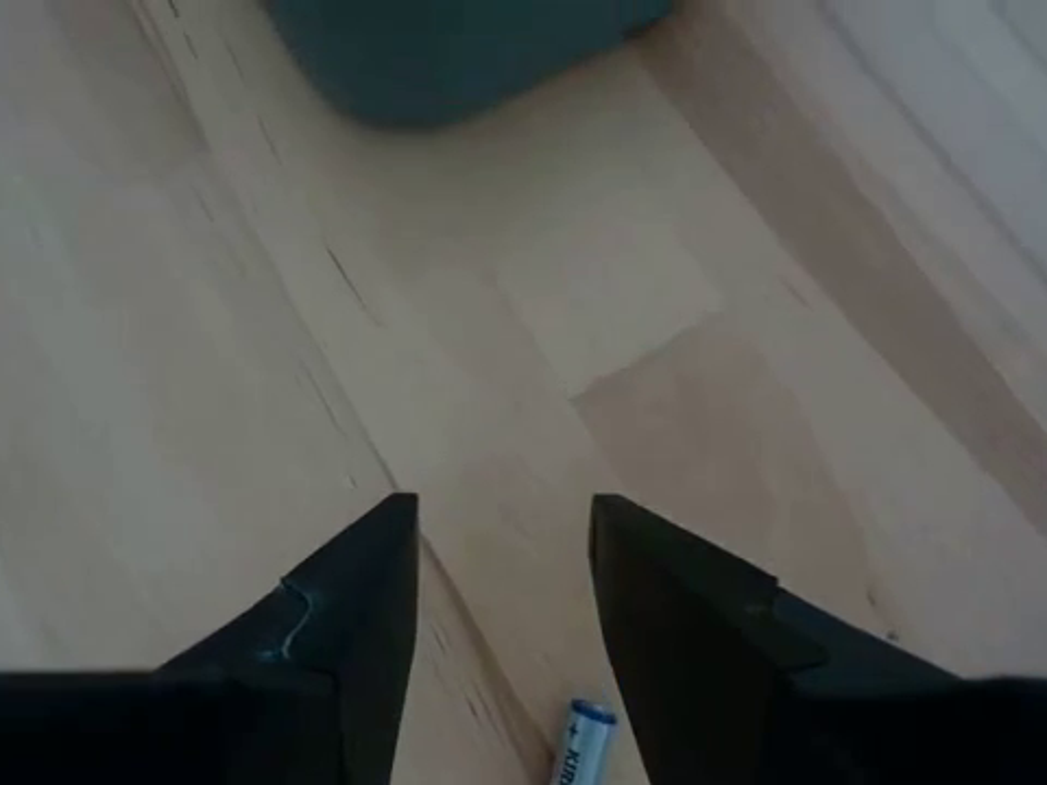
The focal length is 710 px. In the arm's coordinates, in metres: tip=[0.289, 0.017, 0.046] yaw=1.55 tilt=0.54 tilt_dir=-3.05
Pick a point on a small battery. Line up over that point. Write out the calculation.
Small battery: pixel (594, 733)
Going straight down, the gripper lands at: (495, 518)
Error right in the picture ≈ 0.020 m
Error up in the picture ≈ -0.046 m
Picture right, in the arm's axes = (cos(yaw), sin(yaw)) = (cos(1.55), sin(1.55)) = (0.021, 1.000)
Picture up, in the arm's axes = (-sin(yaw), cos(yaw)) = (-1.000, 0.021)
Move = error right × picture right + error up × picture up = 0.020 × (0.021, 1.000) + (-0.046) × (-1.000, 0.021) = (0.046, 0.019) m
Goal = tip + move = (0.289, 0.017) + (0.046, 0.019) = (0.335, 0.036) m
Distance to move = √(0.046² + 0.019²) = 0.050 m
Lined up before moving (within 0.02 m)? 0.050 ≥ 0.02, so no
